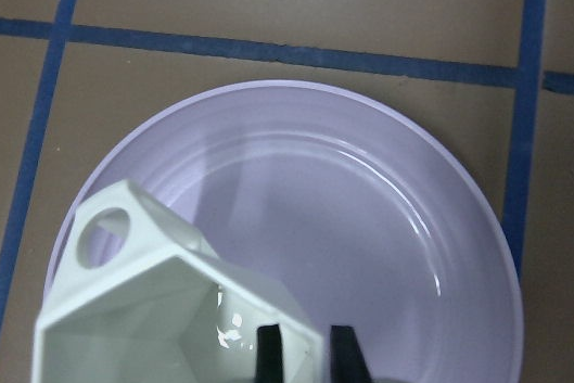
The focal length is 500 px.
Question: Give me the fingertip distance to the plate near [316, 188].
[1] 2.0 cm
[2] 8.3 cm
[3] 4.1 cm
Answer: 2

